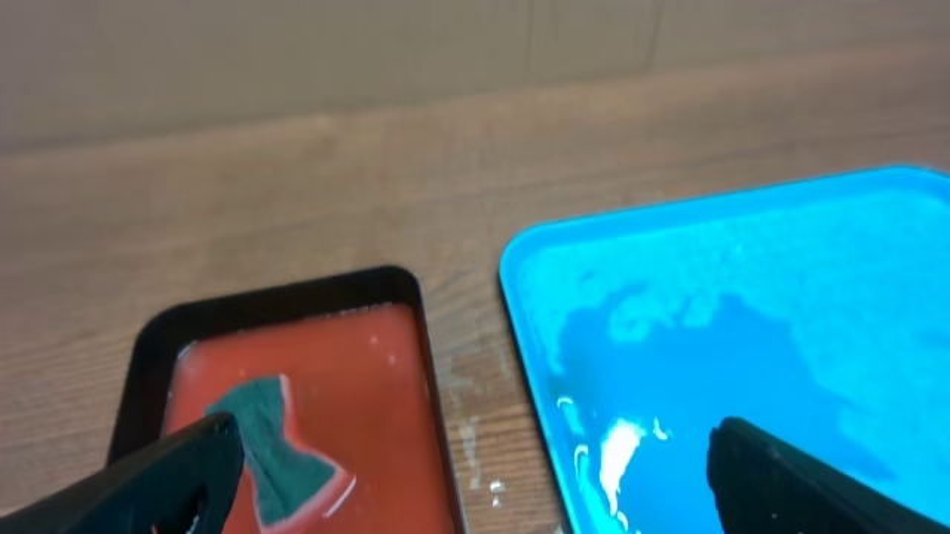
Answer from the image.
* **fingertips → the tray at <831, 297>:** 14.7 in.
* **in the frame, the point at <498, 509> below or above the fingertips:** Below.
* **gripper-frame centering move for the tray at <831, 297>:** Right by 10.4 in / down by 4.1 in.
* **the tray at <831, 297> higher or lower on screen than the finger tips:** Higher.
